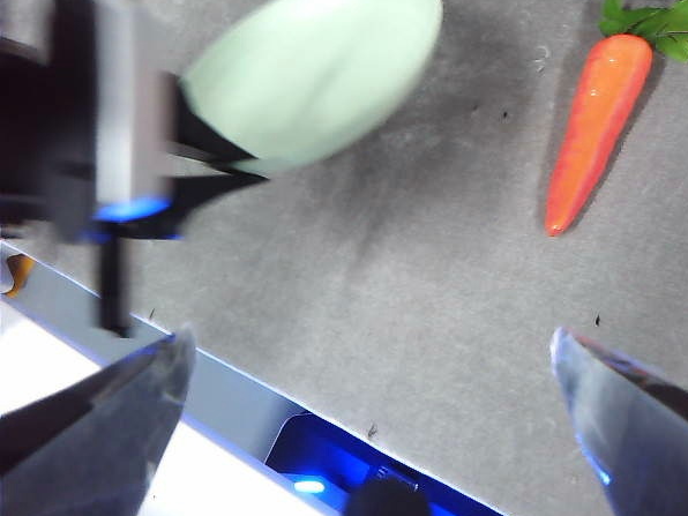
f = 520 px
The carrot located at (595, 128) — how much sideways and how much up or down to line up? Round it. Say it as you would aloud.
right by fourteen centimetres, up by two centimetres
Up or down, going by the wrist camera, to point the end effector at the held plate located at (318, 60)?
up
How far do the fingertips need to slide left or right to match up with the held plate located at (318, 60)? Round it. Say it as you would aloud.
left by four centimetres
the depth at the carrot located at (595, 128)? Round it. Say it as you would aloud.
thirty-four centimetres
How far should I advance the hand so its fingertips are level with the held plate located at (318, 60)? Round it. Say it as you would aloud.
twenty-eight centimetres
